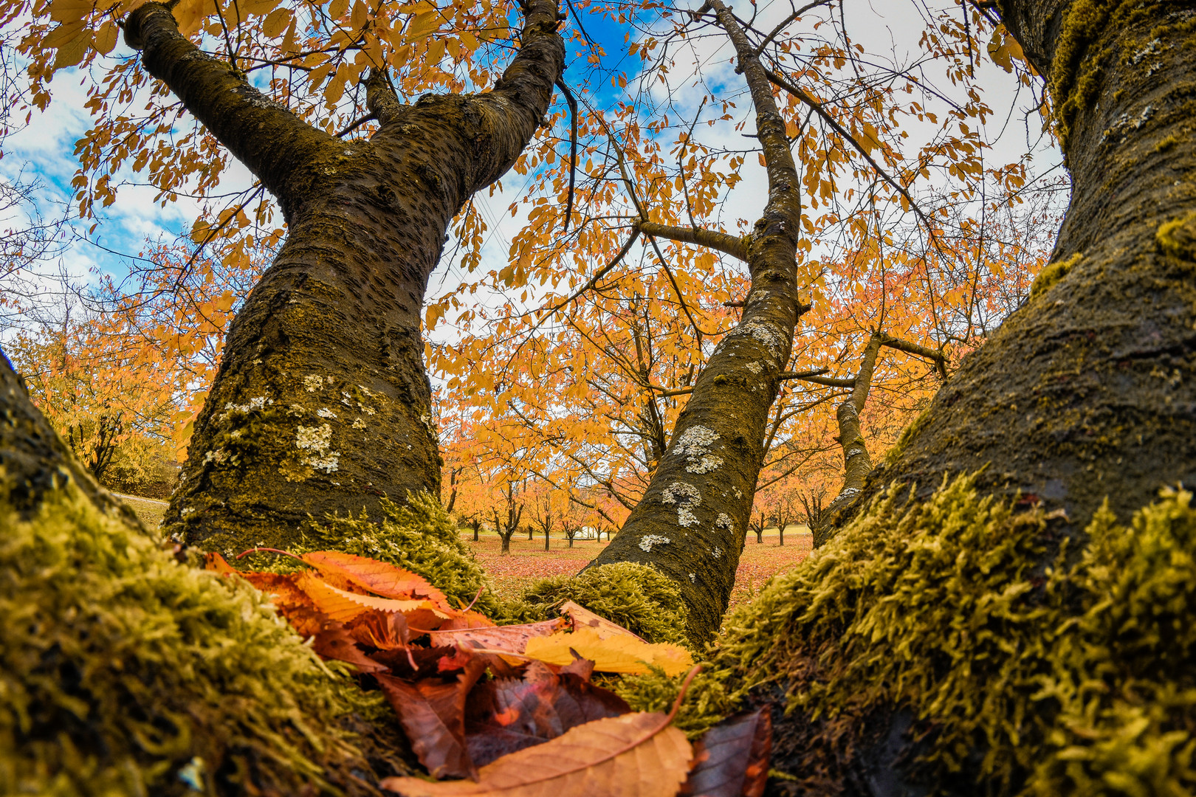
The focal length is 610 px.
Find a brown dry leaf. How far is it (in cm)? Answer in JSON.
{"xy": [609, 652], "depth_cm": 33.4}
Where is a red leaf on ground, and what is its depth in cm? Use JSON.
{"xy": [531, 711], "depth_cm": 28.9}
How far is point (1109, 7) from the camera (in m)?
0.427
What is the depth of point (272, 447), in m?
0.487
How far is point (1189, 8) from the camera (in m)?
0.392
